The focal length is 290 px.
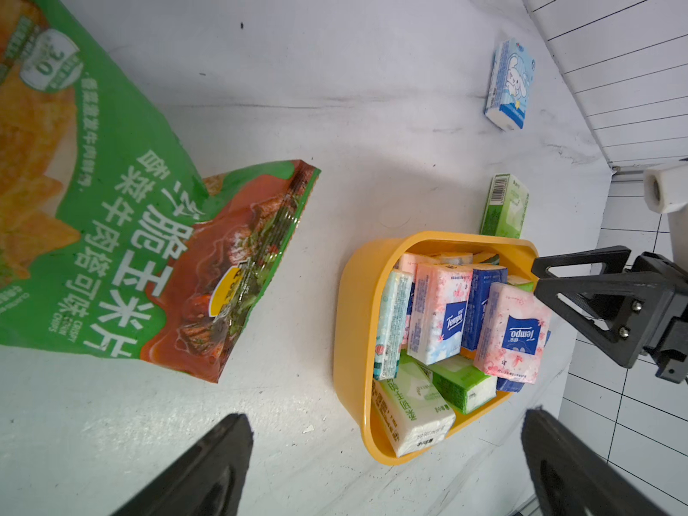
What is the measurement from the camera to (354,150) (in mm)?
230

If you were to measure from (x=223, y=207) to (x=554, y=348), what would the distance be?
0.672m

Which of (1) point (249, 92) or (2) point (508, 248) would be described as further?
(2) point (508, 248)

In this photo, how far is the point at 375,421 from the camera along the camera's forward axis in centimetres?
22.0

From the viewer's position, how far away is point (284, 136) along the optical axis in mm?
200

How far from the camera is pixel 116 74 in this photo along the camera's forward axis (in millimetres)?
121

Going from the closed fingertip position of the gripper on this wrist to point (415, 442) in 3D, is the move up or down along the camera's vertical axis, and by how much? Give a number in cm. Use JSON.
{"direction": "down", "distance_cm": 7.4}

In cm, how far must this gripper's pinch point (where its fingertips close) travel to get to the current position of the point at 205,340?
9.9

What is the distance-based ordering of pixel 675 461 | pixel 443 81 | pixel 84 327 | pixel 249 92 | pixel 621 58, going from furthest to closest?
pixel 675 461 > pixel 621 58 > pixel 443 81 > pixel 249 92 > pixel 84 327

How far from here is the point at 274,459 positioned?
0.753 ft

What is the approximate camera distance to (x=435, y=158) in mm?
280

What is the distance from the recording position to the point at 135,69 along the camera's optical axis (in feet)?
0.518

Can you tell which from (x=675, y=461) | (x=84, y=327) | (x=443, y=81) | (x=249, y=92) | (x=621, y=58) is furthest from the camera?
(x=675, y=461)

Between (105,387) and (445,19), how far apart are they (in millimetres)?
364

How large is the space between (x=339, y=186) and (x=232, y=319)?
0.384ft

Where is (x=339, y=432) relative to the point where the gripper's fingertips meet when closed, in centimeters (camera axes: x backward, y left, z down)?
(-16.6, 1.5, 9.5)

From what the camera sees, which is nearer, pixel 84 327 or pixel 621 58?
pixel 84 327

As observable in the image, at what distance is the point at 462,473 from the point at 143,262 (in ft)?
1.526

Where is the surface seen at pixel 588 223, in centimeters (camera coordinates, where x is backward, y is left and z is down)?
(-55.7, -51.8, -6.9)

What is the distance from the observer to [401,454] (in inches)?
8.01

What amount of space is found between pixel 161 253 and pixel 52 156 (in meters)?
0.044

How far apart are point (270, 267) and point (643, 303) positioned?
0.763 feet

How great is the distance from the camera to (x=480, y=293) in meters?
0.249

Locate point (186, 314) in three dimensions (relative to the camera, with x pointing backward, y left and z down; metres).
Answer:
(-0.139, 0.069, 0.023)

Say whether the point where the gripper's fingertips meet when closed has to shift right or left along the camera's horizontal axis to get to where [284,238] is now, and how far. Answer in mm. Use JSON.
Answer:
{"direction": "left", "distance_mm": 43}

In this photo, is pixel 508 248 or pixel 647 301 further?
pixel 508 248

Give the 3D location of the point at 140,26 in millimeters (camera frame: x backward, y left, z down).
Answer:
(-157, 99, -107)
